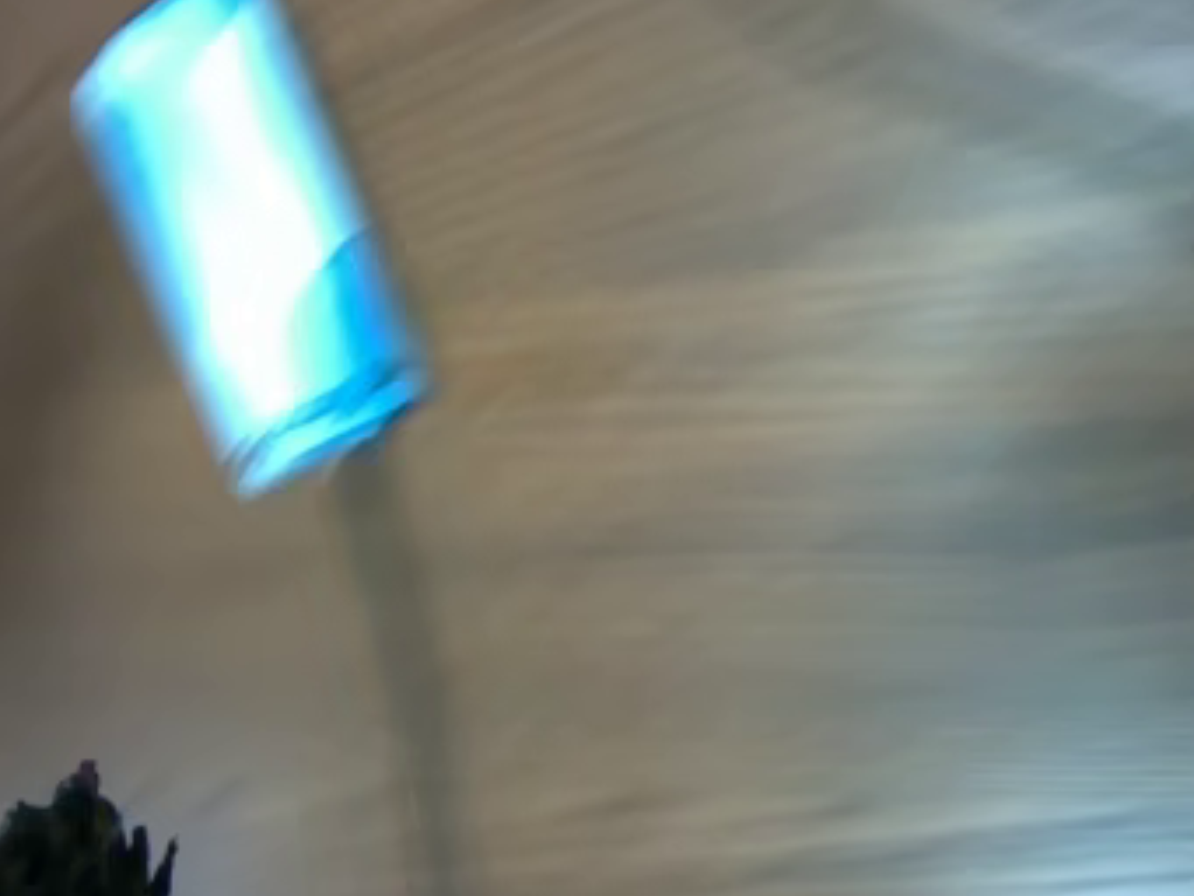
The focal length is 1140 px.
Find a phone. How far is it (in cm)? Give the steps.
Position in the image: (208, 138)
Edges: (153, 4), (342, 448)
Span in pixels = √((342 − 153)² + (448 − 4)²) = 483 px
Real span ≈ 15.8 cm
Distance = focal length × real span / span in pixels = 1140 × 15.8 / 483 = 37.3 cm
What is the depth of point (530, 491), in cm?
36.4
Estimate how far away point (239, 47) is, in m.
0.36
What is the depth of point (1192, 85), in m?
0.27
